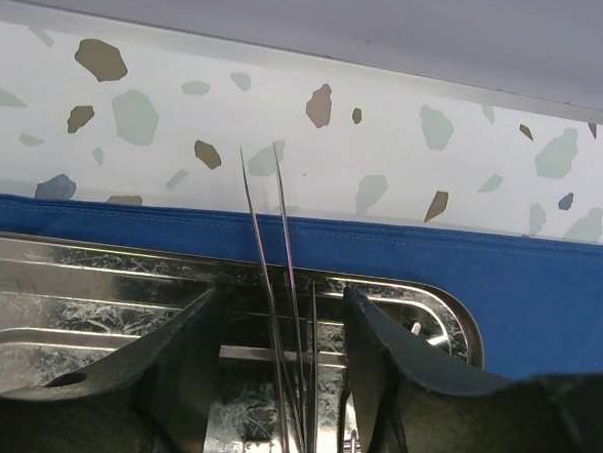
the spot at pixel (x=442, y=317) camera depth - 6.9 inches
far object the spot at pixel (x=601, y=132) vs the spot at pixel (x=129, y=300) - the spot at pixel (x=601, y=132)
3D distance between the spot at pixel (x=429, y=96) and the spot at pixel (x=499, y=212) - 2.6 inches
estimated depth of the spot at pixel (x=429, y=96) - 7.7 inches
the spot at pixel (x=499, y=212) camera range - 7.7 inches
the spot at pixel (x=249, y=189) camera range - 6.8 inches
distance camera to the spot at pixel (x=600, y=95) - 8.4 inches
